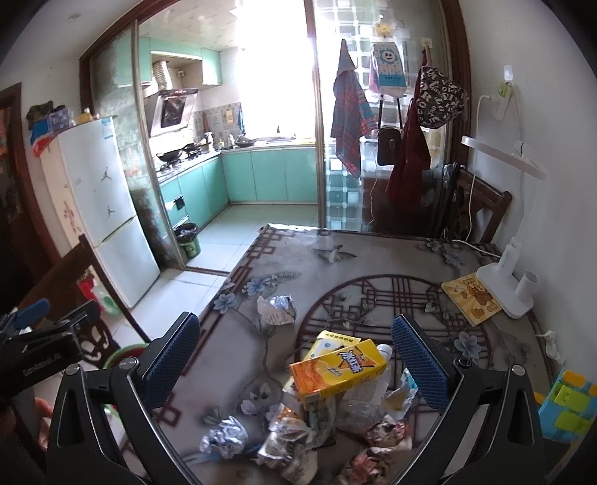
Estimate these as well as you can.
For the spot at pixel (x=351, y=195) versus the spot at pixel (x=257, y=399), the deeper object is the spot at pixel (x=351, y=195).
The distance from the camera to the spot at pixel (x=187, y=69) comes out to 7.0 feet.
As far as I can tell, the spot at pixel (x=217, y=128) is 9.9 feet from the camera.
Between the spot at pixel (x=217, y=241) and the spot at pixel (x=217, y=128), the distance is 6.3 feet.
Between the spot at pixel (x=439, y=349) and the spot at pixel (x=217, y=241), the greater distance from the camera belongs to the spot at pixel (x=217, y=241).
Measured from the camera, the spot at pixel (x=202, y=173) is 7.9 feet away.
The spot at pixel (x=187, y=69) and the spot at pixel (x=351, y=195) sit about 9.4 feet from each other.
